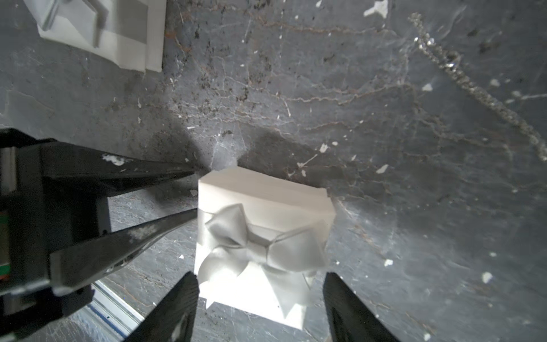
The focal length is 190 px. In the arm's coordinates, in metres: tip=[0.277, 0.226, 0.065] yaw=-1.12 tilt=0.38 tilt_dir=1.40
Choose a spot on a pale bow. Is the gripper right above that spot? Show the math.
Pale bow: at (257, 239)
Going straight down, the gripper lands at: (276, 274)
Offset right in the image ≈ -0.012 m
Offset up in the image ≈ 0.015 m
Image right, in the arm's axes = (cos(yaw), sin(yaw)) = (cos(-1.12), sin(-1.12)) = (0.436, -0.900)
Image up, in the arm's axes = (-sin(yaw), cos(yaw)) = (0.900, 0.436)
Move = offset right * image right + offset up * image up = -0.012 * (0.436, -0.900) + 0.015 * (0.900, 0.436) = (0.008, 0.017) m
Goal = tip + move = (0.277, 0.226) + (0.008, 0.017) = (0.285, 0.243) m
Distance to move = sqrt(0.008^2 + 0.017^2) = 0.019 m
Lined up (within 0.02 m)? 0.019 < 0.02, so yes
